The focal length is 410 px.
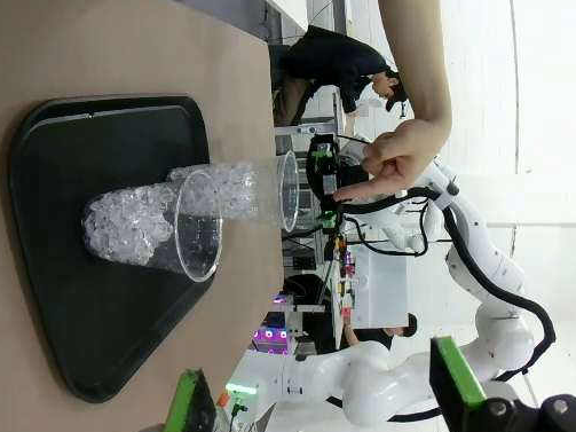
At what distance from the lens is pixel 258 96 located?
827mm

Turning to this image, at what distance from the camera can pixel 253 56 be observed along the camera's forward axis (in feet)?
2.579

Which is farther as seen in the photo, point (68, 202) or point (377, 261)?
point (377, 261)

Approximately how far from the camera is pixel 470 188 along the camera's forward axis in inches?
151.57

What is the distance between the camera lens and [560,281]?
148.54 inches

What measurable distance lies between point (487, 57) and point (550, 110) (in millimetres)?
821

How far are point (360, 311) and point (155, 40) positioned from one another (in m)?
2.406

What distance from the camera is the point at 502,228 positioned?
3.848 m

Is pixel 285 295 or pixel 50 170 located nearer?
pixel 50 170

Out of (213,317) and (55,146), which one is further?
(213,317)

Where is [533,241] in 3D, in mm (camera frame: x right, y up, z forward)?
(2546, -222, 3772)

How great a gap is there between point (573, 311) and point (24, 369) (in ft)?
16.454

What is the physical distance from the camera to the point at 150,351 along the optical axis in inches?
16.39

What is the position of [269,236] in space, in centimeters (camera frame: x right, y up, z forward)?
(-4.1, -4.5, 91.8)

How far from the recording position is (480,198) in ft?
12.623

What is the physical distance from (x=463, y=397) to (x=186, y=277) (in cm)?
46.5

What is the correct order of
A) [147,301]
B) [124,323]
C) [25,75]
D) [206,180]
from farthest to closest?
1. [147,301]
2. [124,323]
3. [206,180]
4. [25,75]

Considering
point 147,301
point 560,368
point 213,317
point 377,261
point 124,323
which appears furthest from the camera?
point 560,368

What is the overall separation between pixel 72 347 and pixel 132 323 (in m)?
0.098

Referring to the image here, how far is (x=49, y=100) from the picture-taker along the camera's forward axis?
0.277 m

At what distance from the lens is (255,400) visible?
886 mm

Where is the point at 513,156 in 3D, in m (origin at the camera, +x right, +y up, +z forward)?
(2.217, 0.631, 3.646)

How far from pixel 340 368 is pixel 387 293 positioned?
1809 mm
